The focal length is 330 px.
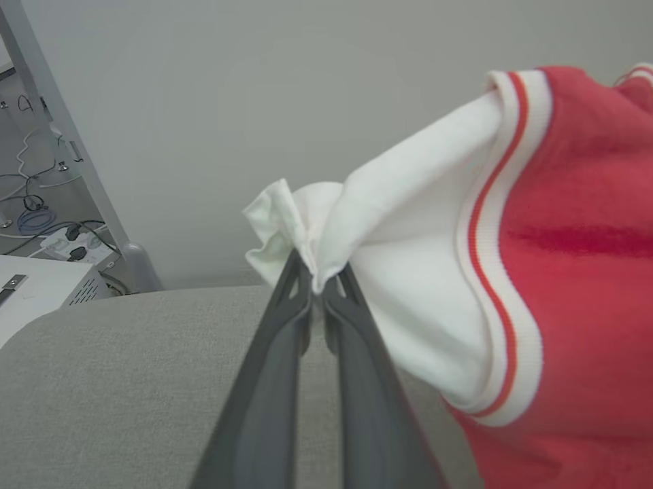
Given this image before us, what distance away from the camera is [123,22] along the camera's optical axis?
0.360 m

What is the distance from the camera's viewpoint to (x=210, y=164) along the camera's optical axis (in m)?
0.498

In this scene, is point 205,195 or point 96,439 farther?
point 205,195

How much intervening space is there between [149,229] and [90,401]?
14.14 inches

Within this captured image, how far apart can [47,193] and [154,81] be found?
3.549 feet

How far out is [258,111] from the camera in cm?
44.6

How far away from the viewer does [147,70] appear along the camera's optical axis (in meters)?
0.399

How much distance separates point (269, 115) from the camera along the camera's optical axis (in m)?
0.451

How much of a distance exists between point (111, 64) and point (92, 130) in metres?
0.109

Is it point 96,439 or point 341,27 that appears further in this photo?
point 341,27

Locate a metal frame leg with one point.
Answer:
(67,136)

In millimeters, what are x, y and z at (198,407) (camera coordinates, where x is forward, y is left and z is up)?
(284, 112, -143)

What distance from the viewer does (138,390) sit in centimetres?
29.4

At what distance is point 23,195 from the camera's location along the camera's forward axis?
1103 mm

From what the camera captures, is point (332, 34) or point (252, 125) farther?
point (252, 125)

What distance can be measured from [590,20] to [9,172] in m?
1.789

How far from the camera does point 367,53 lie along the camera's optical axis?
0.407 metres

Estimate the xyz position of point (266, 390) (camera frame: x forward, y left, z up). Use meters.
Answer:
(0.060, 0.011, -0.027)
